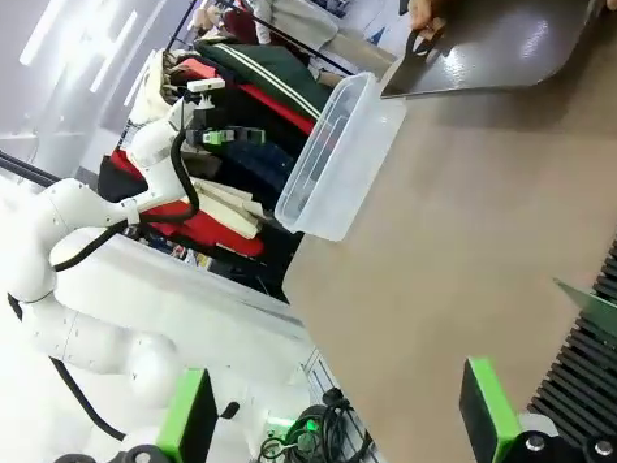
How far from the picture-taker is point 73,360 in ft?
2.729

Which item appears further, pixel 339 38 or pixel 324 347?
pixel 339 38

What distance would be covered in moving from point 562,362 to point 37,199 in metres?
0.947

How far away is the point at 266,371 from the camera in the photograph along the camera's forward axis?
2074 mm

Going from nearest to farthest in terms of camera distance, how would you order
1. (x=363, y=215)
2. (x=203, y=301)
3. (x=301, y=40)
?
1. (x=363, y=215)
2. (x=203, y=301)
3. (x=301, y=40)

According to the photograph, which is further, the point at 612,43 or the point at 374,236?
the point at 374,236

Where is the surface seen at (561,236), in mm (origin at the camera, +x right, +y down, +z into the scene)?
(232, 3, 390)

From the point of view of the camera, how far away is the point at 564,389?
1.016 feet

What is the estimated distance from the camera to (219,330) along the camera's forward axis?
2.003 metres

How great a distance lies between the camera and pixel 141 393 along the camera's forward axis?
2.726ft

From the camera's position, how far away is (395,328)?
1.940ft

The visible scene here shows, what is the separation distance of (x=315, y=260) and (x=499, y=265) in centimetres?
53.0

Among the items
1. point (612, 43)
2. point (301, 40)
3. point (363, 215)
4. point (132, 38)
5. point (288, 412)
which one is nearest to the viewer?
point (612, 43)

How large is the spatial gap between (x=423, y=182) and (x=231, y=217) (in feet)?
4.916

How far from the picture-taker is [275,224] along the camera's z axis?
7.107ft

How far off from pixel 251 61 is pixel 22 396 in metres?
1.839

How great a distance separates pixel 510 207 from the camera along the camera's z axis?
1.562 ft

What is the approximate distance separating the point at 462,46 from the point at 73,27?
3.785 metres

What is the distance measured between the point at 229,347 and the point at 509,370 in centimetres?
176.8

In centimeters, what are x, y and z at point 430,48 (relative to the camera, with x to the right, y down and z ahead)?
(19.8, -30.3, 72.0)

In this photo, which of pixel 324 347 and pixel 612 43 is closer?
pixel 612 43

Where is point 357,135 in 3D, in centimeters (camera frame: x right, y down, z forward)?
(8.4, -16.7, 80.7)

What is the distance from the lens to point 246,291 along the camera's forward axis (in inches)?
94.15
